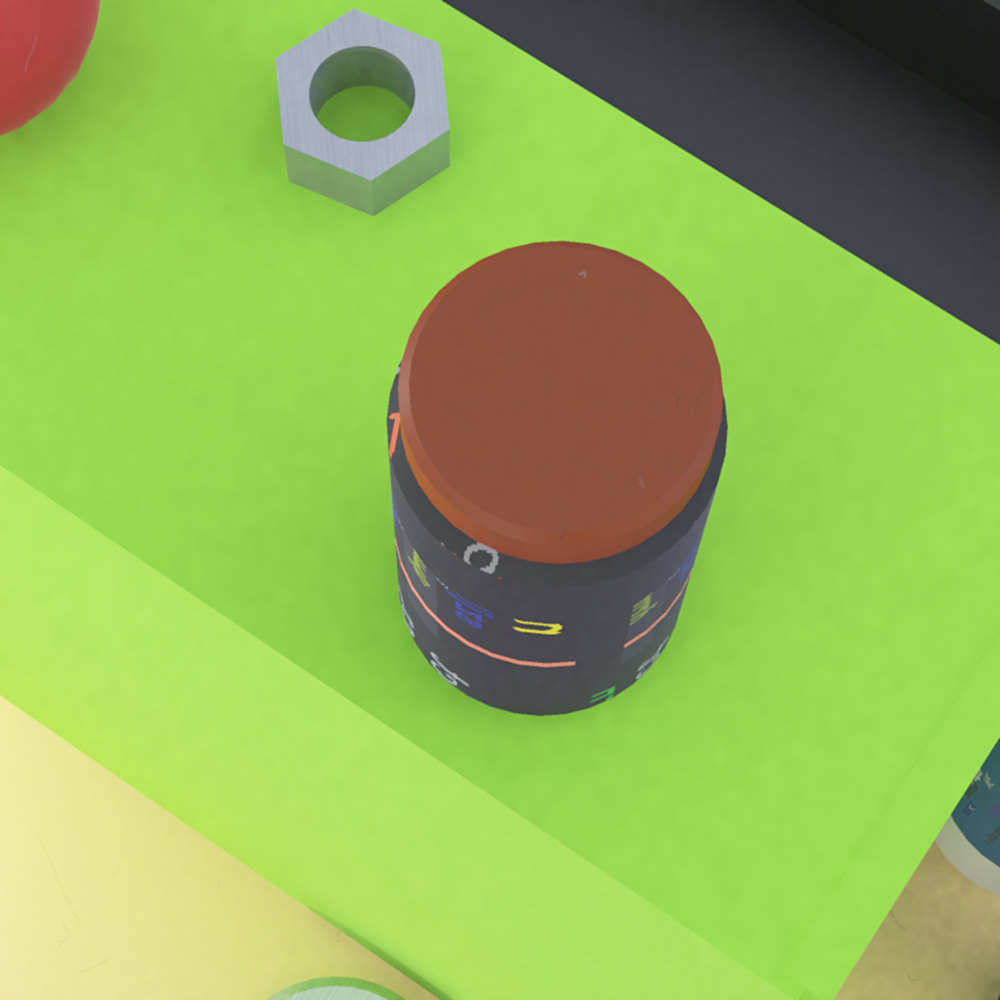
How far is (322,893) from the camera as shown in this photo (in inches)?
36.60

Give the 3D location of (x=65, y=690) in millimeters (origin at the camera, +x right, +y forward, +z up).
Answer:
(-145, 885, -64)

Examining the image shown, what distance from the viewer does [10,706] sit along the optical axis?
1.019 metres

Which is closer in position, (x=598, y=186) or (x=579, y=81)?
(x=598, y=186)

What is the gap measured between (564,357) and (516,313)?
1.2 centimetres

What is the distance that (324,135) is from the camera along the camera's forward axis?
61.2 cm

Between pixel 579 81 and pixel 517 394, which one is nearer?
pixel 517 394

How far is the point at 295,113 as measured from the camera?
61.4 cm

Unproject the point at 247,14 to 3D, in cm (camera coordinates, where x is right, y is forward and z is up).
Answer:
(-6.1, 64.4, 11.8)

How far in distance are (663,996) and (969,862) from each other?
340 millimetres

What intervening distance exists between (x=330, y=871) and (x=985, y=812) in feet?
0.769

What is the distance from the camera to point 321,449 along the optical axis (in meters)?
0.610

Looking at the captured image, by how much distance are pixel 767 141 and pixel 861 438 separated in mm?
138

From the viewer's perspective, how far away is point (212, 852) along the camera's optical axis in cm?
100.3

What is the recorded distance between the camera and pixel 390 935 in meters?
0.913

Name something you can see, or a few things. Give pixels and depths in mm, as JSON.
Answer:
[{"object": "jar", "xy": [552, 473], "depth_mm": 474}]

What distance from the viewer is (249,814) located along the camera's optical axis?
86.8 centimetres

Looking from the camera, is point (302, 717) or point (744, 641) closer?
point (744, 641)
